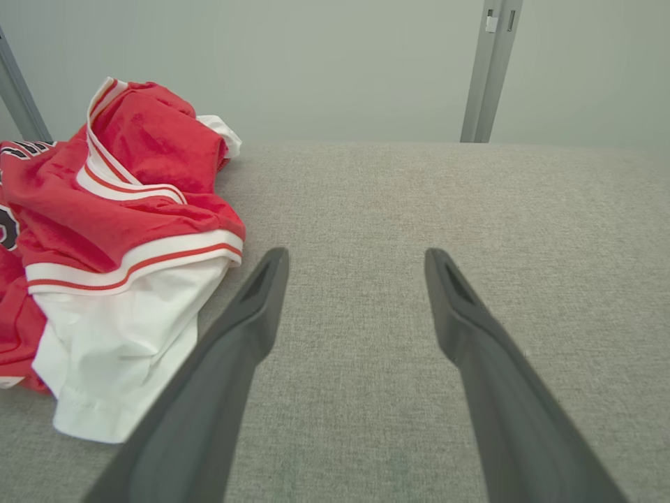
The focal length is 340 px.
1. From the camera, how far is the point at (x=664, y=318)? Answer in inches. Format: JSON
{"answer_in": 7.9}
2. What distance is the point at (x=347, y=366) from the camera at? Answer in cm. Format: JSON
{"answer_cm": 19.0}
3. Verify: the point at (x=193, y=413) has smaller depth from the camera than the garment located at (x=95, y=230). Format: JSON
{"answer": true}
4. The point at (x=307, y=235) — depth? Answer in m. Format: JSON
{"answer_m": 0.273}
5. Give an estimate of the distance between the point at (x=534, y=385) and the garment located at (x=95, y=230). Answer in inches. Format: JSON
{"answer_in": 9.0}
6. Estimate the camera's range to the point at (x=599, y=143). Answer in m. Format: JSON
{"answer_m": 0.719}
